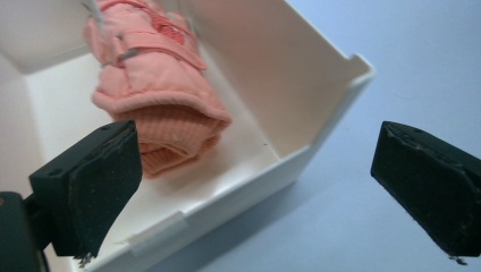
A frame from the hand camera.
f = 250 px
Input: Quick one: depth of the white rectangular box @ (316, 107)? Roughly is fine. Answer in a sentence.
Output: The depth is 174 mm.
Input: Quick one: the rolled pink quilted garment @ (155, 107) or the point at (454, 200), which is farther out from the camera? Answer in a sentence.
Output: The farther one is the rolled pink quilted garment @ (155, 107).
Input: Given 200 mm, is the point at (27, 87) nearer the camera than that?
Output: no
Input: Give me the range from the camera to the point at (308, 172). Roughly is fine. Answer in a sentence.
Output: It's about 241 mm away.
